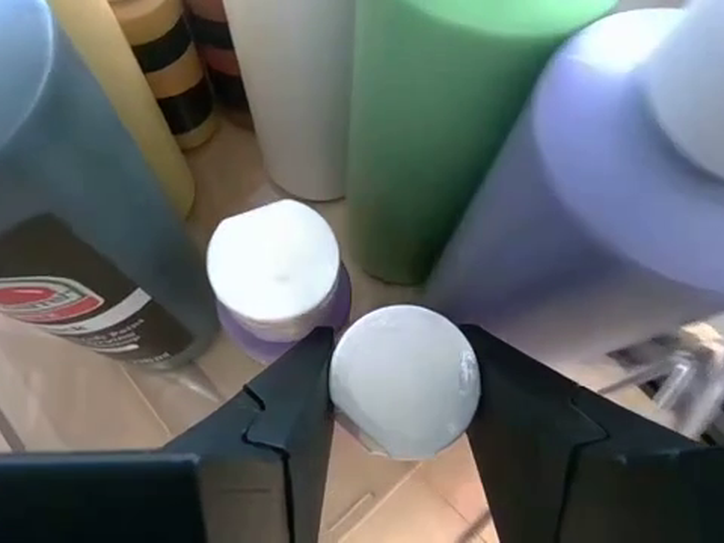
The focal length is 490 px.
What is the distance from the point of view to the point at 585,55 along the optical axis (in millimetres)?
72

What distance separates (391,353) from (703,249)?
0.049 m

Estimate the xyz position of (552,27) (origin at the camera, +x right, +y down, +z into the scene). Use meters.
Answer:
(0.032, -0.041, 0.082)

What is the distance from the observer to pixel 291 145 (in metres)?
0.183

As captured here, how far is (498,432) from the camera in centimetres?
8.3

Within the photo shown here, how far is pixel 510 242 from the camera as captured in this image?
0.089 meters

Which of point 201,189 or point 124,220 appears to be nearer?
point 124,220

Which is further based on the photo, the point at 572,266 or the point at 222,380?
the point at 222,380

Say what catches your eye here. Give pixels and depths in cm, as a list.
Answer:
- tall green bottle [460,106]: 9.9 cm
- small white-capped bottle [406,382]: 8.6 cm

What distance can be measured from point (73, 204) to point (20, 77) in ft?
0.072

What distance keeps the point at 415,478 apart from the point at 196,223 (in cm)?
13.7

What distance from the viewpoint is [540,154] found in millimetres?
71

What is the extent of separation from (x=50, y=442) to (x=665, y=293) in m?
0.202

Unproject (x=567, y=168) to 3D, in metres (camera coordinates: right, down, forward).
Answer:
(0.029, -0.014, 0.068)

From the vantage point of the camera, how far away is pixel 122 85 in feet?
0.474

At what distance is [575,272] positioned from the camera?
7.7 cm

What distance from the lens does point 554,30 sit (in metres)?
0.082

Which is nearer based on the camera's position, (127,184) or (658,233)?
(658,233)
